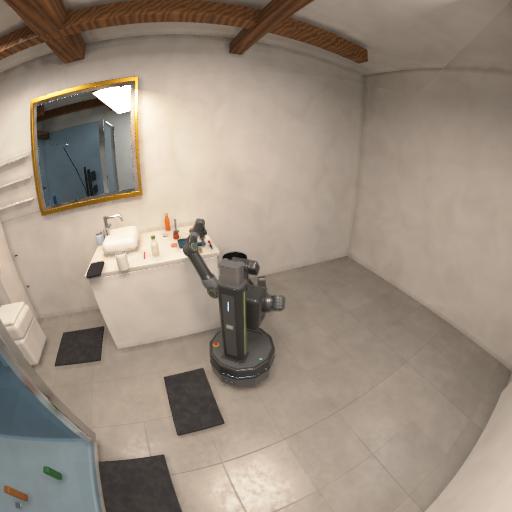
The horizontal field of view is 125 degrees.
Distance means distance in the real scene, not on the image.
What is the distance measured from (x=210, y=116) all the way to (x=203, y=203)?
37.00 inches

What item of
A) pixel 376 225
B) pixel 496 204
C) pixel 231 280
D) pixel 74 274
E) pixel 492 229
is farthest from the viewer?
pixel 376 225

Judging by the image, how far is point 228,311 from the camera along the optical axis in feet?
4.53

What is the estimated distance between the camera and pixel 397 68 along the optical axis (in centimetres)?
190.2

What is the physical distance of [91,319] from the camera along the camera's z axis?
217.9 cm

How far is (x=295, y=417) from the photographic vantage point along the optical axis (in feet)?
4.56

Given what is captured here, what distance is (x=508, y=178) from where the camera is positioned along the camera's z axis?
122.1cm

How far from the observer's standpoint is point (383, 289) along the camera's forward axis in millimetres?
2857

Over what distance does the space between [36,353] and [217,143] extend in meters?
2.90

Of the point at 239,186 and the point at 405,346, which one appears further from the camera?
the point at 239,186

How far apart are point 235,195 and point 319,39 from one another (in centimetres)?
189.5

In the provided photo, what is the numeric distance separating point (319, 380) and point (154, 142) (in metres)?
2.62

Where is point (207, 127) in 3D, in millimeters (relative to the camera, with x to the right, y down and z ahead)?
(-494, -1309, 2106)

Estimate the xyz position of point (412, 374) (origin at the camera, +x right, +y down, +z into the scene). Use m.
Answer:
(1.418, 1.074, 1.599)

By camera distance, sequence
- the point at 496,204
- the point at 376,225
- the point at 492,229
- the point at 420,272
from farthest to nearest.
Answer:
the point at 376,225 > the point at 420,272 > the point at 492,229 > the point at 496,204

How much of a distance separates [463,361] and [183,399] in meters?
2.71

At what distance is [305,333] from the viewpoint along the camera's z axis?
2.19 metres

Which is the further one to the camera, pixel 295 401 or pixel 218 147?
pixel 218 147

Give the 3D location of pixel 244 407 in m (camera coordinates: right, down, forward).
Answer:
(-0.084, 1.113, 1.472)

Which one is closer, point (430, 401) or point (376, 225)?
point (430, 401)

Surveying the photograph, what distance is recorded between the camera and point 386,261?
9.893 ft

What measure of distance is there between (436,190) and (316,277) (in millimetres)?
1967

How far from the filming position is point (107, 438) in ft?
3.49
